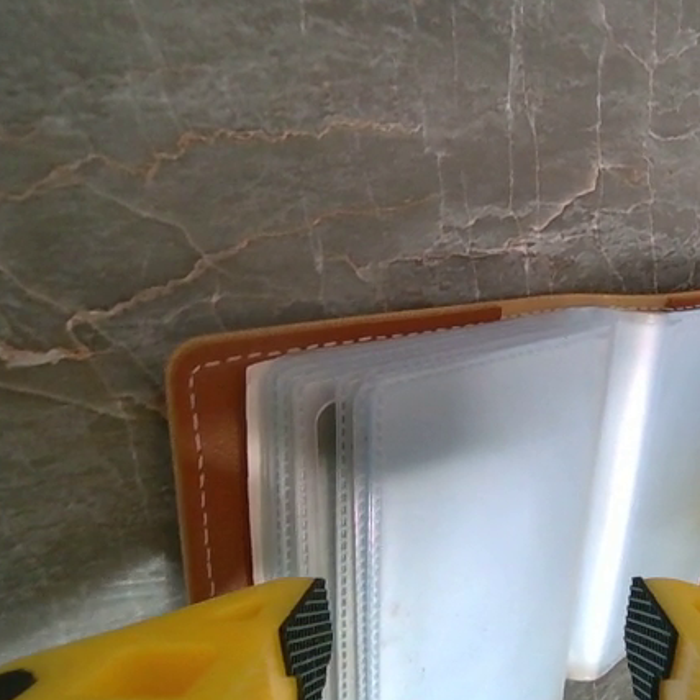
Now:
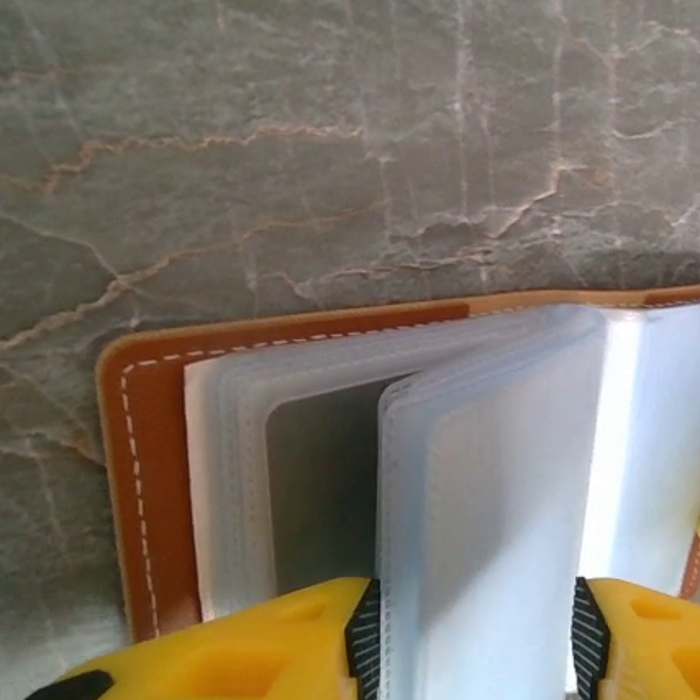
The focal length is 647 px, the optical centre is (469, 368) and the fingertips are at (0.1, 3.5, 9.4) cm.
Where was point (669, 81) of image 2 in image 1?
out of view
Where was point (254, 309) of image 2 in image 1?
[320, 290]
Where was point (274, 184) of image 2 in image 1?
[343, 175]
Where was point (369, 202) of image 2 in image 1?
[426, 194]
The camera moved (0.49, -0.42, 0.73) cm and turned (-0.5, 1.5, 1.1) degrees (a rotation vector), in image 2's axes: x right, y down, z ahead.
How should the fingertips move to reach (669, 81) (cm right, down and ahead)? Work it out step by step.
Same point in image 1: out of view, so can't triangulate
Estimated depth ≈ 13.2 cm
Right of the camera = (x - centre x) × depth / focal length = (669 - 469) × 13.2 / 647 = 4.1 cm
Down from the camera = (y - centre y) × depth / focal length = (81 - 368) × 13.2 / 647 = -5.9 cm
Offset = (right, down, depth) - fingertips = (4.1, -5.9, 13.2) - (0.1, 3.5, 9.4) = (4.0, -9.4, 3.8) cm
Would closing now pinch that exact spot? no
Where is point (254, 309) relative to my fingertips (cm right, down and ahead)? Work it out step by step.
Same point in image 1: (320, 290)
Lens distortion: small
With the camera's turn undone = (320, 290) rotated by (0.5, -1.5, -1.1) degrees = (300, 287)
Shift in x = 300 - 254 = 46 px
Pixels from centre = 300 - 469 = -169 px
Depth = (focal length × move right - pixels from centre × move ahead) / shift = (647 × 0.49 - (-169) × 0.73) / 46 = (317.03 - (-123.37)) / 46 = 440.4 / 46 = 9.6 cm
Right of the camera = (x - centre x) × depth / focal length = (254 - 469) × 9.6 / 647 = -3.2 cm
Down from the camera = (y - centre y) × depth / focal length = (309 - 368) × 9.6 / 647 = -0.9 cm
Offset = (right, down, depth) - fingertips = (-3.2, -0.9, 9.6) - (0.1, 3.5, 9.4) = (-3.3, -4.4, 0.2) cm
Would closing now pinch that exact spot? no
